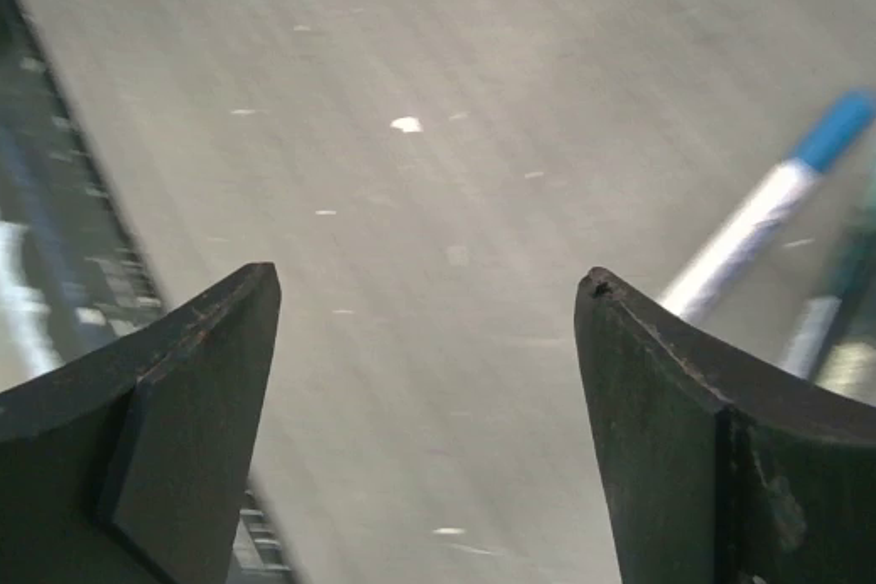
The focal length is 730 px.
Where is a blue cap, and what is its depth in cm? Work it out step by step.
Location: (848, 117)
Opposite edges: (806, 165), (870, 93)
Size in the image = sqrt((870 - 806)^2 + (165 - 93)^2) = 96 px
True size: about 3.1 cm
Depth = focal length * true size / size in the image = 730 * 3.1 / 96 = 23.6 cm
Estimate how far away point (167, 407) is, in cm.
9.3
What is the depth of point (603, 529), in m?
0.29
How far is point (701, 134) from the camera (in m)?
0.27
